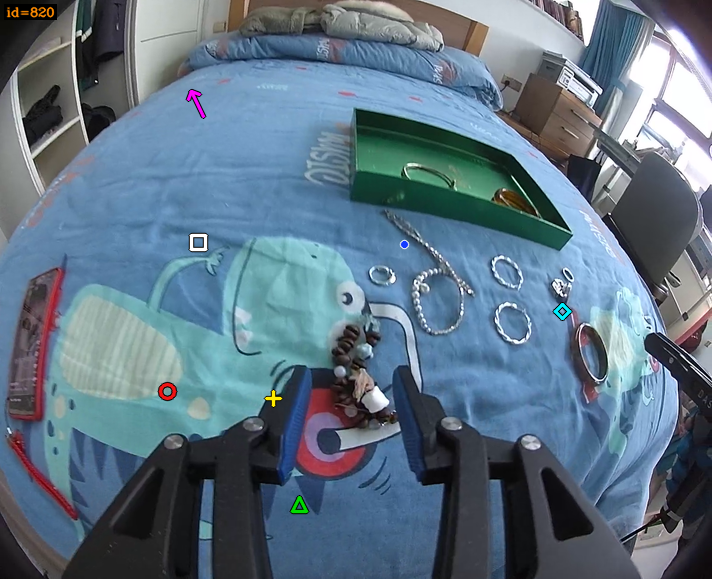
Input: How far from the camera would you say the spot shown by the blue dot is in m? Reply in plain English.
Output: Approximately 0.236 m.
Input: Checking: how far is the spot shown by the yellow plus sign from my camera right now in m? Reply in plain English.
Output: That's 0.090 m.
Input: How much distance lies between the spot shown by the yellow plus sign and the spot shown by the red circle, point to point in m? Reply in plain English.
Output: roughly 0.108 m
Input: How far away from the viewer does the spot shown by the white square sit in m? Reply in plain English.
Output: 0.200 m.
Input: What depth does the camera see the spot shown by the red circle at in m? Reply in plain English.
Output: 0.140 m from the camera.
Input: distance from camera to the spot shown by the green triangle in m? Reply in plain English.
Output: The depth is 0.123 m.
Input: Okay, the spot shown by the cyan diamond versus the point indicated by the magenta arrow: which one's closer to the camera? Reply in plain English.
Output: The spot shown by the cyan diamond is in front.
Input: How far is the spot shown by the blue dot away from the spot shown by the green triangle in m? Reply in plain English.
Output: roughly 0.215 m
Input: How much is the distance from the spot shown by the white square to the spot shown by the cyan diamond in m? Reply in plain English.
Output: Best guess: 0.363 m.
